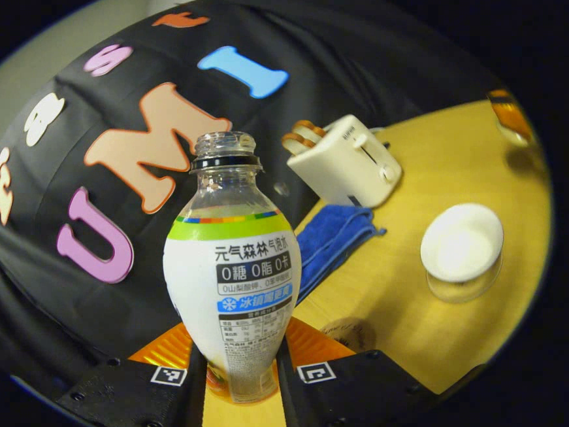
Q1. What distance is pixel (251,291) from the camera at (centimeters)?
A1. It's 6.7 centimeters away.

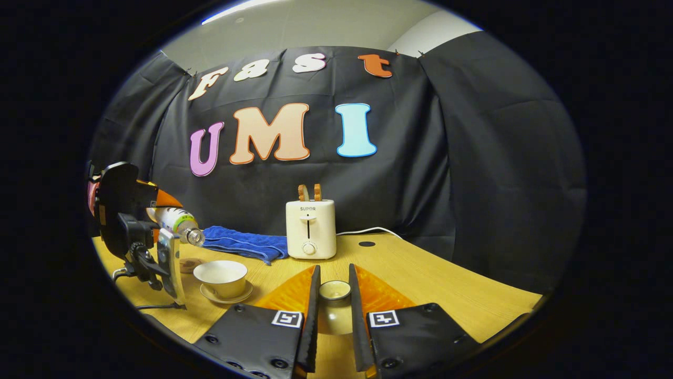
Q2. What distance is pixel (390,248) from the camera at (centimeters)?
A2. It's 49.5 centimeters away.

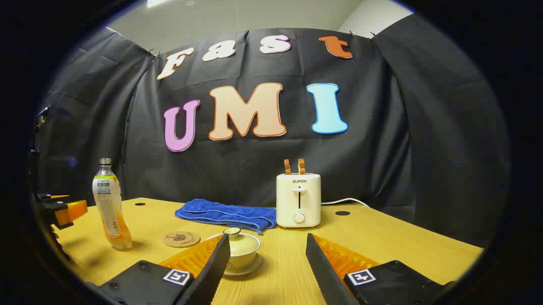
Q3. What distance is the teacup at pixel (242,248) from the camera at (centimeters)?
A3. It's 19.2 centimeters away.

